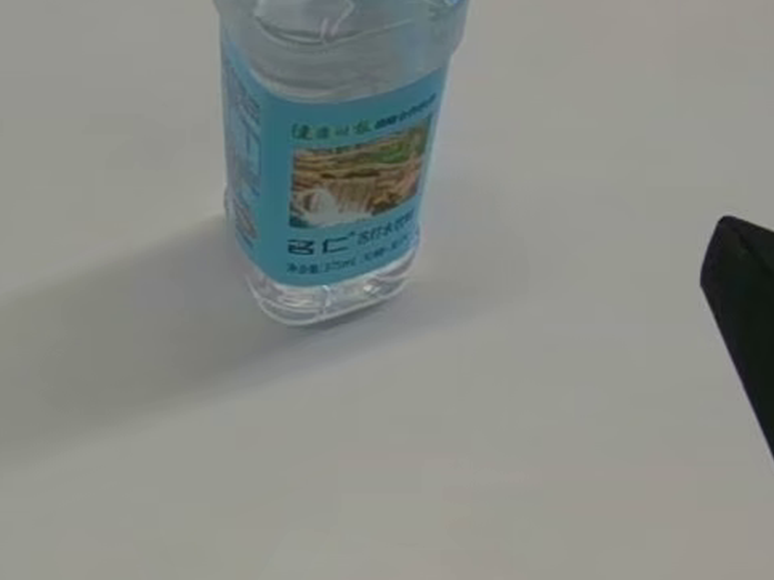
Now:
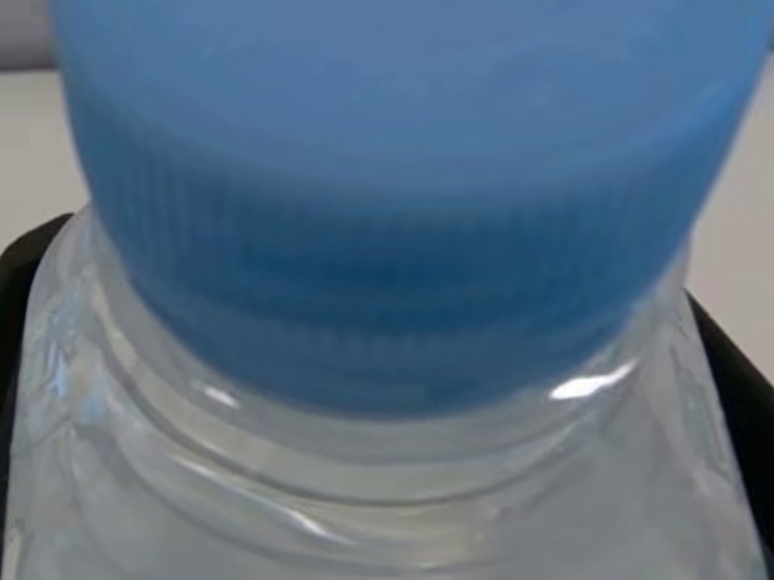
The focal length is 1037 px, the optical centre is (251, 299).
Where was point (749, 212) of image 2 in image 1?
out of view
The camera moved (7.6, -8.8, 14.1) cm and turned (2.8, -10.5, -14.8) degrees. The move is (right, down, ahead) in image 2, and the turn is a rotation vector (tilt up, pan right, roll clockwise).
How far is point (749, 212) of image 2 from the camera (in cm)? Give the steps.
Match in image 1: out of view, so can't triangulate
Depth: about 31.7 cm
